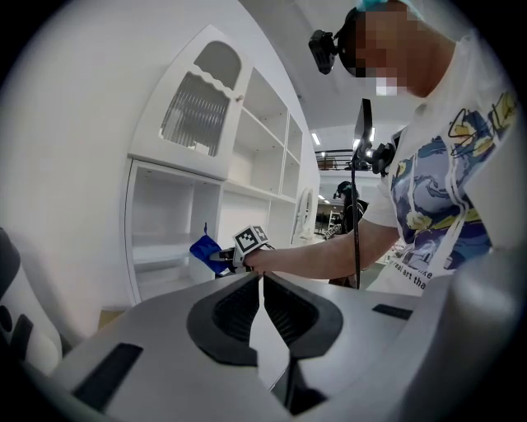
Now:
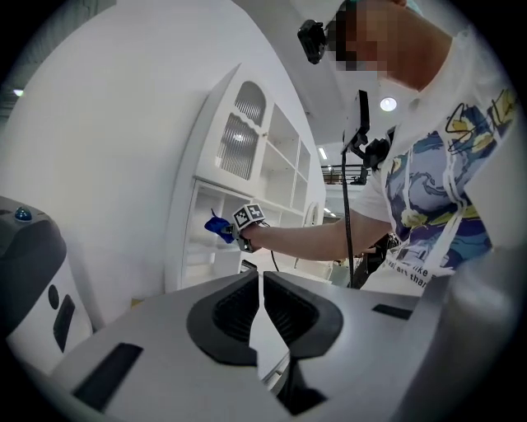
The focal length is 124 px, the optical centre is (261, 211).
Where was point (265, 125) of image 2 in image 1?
[240, 88]
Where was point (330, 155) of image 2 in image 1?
[324, 140]
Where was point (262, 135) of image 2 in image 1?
[235, 100]
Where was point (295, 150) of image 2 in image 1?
[283, 125]
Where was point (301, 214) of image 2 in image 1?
[293, 201]
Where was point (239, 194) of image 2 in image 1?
[202, 177]
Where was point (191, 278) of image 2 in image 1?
[164, 284]
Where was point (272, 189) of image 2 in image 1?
[257, 172]
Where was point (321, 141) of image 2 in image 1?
[314, 125]
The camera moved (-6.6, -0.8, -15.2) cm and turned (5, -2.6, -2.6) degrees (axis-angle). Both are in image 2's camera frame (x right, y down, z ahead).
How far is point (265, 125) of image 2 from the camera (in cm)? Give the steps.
Same point in image 1: (240, 88)
Lens distortion: too large to triangulate
Estimated depth: about 56.9 cm
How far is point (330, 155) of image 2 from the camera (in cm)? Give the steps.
Same point in image 1: (324, 140)
Lens distortion: too large to triangulate
Estimated depth: about 447.4 cm
